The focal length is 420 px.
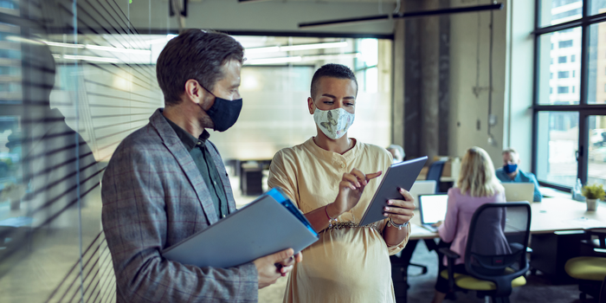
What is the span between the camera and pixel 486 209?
2.77 meters

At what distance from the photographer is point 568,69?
5.11 meters

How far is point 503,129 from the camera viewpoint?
5664 millimetres

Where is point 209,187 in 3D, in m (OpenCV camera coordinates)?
(-0.25, 0.09, 1.11)

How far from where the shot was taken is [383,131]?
7.77 meters

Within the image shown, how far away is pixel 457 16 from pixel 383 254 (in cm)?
630

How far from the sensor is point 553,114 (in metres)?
5.44

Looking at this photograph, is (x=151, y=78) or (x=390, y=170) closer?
(x=390, y=170)

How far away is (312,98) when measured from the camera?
1.53m

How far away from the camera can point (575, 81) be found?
5.01m

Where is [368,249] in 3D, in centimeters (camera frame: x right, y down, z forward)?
(21, 32, 139)

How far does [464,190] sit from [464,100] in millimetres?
3889

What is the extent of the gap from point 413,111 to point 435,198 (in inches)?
170

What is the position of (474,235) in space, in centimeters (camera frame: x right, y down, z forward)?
(114, 56, 282)

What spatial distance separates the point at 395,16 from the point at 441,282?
120 inches

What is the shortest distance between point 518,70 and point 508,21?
25.8 inches

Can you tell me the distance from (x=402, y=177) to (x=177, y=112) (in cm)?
67

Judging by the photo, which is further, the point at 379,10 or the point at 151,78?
the point at 379,10

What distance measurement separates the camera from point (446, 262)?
3119 mm

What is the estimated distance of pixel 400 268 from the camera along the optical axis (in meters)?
3.18

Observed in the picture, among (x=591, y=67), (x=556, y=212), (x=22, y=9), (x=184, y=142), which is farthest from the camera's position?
(x=591, y=67)

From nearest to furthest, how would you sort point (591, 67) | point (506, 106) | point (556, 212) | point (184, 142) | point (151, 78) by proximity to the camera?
point (184, 142) → point (151, 78) → point (556, 212) → point (591, 67) → point (506, 106)
